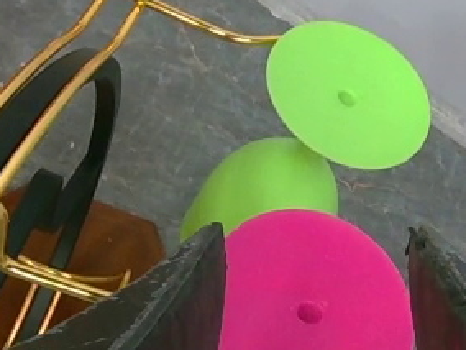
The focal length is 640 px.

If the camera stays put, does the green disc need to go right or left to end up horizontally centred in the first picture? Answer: Left.
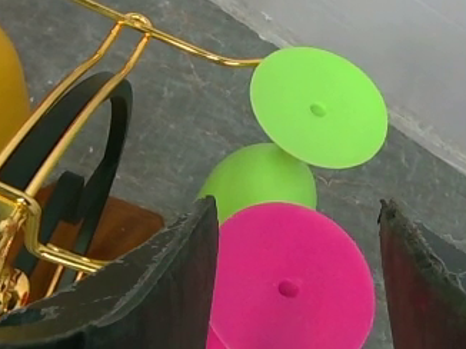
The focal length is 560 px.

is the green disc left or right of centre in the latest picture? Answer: Right.
